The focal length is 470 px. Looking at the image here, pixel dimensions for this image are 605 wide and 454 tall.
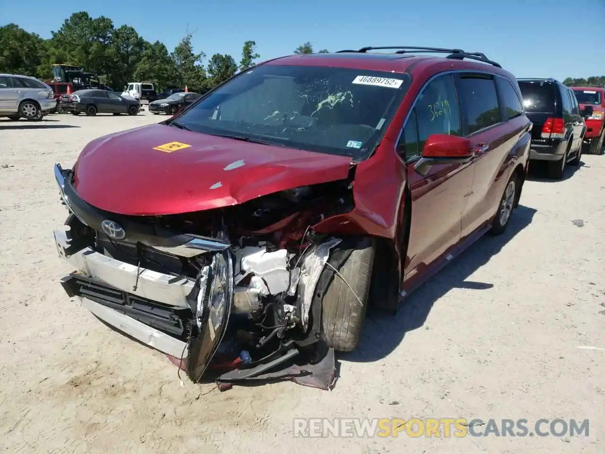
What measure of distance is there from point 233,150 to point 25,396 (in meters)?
1.78

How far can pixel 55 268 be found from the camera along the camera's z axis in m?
4.05

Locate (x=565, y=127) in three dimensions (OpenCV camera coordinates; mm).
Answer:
(5023, -1894, 9000)

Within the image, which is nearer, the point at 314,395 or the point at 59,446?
the point at 59,446

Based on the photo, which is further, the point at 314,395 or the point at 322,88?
the point at 322,88

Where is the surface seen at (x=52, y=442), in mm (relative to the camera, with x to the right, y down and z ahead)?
(-1200, 1034, 2260)

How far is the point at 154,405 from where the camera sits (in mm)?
2527

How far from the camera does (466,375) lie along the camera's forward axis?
9.72ft

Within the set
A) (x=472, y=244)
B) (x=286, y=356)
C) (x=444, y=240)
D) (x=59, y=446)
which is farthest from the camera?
(x=472, y=244)

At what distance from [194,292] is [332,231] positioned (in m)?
0.81

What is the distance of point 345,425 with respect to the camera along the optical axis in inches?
98.0

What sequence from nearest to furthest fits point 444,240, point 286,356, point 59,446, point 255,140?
point 59,446 → point 286,356 → point 255,140 → point 444,240

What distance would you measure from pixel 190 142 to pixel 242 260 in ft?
3.27

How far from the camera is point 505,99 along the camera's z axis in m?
5.06

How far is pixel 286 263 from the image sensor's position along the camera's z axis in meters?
2.57

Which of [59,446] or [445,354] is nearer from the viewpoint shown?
[59,446]

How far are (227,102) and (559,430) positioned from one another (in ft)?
10.3

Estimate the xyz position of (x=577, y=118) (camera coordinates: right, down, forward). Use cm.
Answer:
(599, -236, 1025)

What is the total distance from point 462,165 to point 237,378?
2432mm

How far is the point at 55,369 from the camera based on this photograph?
2783 millimetres

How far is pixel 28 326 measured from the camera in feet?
10.5

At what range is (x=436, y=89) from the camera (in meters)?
3.55

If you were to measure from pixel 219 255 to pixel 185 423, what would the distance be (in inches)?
34.8
